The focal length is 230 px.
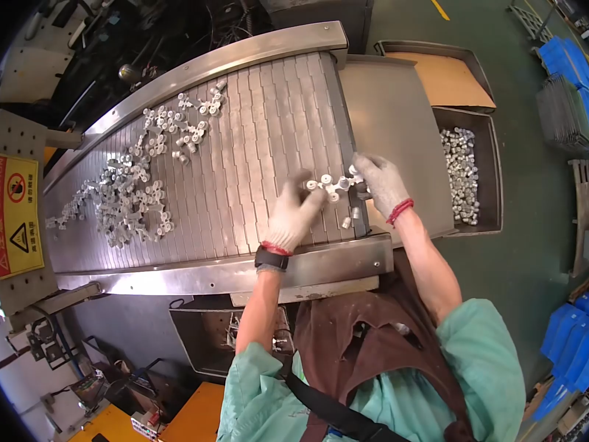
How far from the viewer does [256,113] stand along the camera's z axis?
0.521 m

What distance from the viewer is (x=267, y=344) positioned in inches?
14.49

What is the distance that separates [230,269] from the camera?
1.745 ft

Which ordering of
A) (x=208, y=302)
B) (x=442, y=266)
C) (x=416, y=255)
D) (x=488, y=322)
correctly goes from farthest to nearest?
(x=208, y=302), (x=416, y=255), (x=442, y=266), (x=488, y=322)

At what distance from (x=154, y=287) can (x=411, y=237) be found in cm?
69.8

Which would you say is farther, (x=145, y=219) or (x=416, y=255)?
(x=145, y=219)

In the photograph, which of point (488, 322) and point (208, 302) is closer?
point (488, 322)

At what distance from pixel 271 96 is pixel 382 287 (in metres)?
0.551

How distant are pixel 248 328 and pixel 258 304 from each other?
4.9 centimetres

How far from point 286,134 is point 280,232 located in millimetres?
253

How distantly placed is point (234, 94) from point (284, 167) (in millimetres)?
255

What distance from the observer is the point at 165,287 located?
570 millimetres

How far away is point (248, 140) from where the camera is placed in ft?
1.738

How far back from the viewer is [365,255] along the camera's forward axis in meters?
0.479

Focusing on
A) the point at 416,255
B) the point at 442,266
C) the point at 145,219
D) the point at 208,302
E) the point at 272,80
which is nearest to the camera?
the point at 442,266

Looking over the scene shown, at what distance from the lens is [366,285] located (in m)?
0.511

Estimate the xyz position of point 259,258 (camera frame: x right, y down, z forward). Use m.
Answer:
(-0.066, 0.070, 0.419)

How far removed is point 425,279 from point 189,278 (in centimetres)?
56.0

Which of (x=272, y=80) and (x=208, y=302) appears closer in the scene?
(x=272, y=80)

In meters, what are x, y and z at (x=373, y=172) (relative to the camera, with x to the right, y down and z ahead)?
(0.146, -0.091, 0.395)

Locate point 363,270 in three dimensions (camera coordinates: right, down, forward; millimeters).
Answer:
(155, 112, 485)

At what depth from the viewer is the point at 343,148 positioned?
19.44 inches

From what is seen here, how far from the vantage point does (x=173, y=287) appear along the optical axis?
1.850 ft
